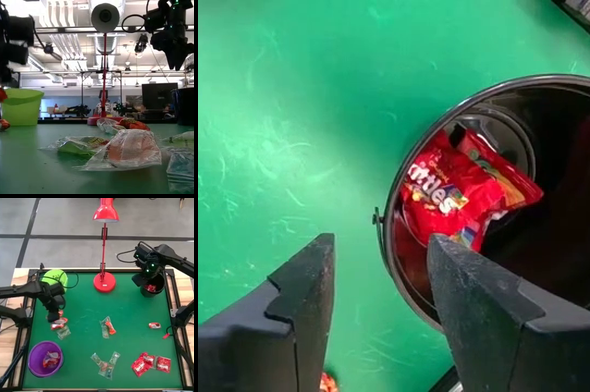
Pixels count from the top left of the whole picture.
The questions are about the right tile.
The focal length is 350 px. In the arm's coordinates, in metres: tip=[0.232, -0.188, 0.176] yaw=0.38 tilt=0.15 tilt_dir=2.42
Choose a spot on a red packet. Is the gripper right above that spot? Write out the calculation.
Red packet: pixel (453, 201)
Spot straight below the gripper: (389, 204)
Gap right in the image: about 0.044 m
Gap up in the image: about -0.017 m
Image right, in the arm's axes = (cos(yaw), sin(yaw)) = (cos(0.38), sin(0.38)) = (0.929, 0.371)
Image up, in the arm's axes = (-sin(yaw), cos(yaw)) = (-0.371, 0.929)
Move = gap right * image right + gap up * image up = 0.044 * (0.929, 0.371) + (-0.017) * (-0.371, 0.929) = (0.047, 0.001) m
Goal = tip + move = (0.232, -0.188) + (0.047, 0.001) = (0.279, -0.187) m
Length of the move = sqrt(0.047^2 + 0.001^2) = 0.047 m
Lined up (within 0.02 m)? 0.047 >= 0.02, so no
